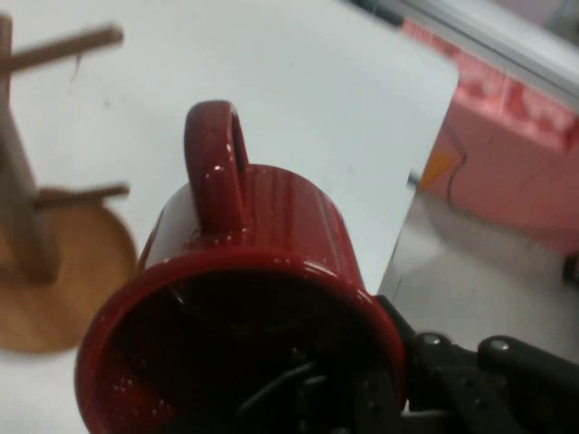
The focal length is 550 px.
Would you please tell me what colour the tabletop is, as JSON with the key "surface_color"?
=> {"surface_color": "white"}
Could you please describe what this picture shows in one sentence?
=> A dark red mug is held by a black gripper above a white tabletop, with a wooden stand with pegs on the left.
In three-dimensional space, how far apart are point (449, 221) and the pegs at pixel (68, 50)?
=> 47.7 inches.
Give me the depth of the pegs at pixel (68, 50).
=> 8.8 inches.
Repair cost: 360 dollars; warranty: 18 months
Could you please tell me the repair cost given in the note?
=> The repair cost is 360 dollars.
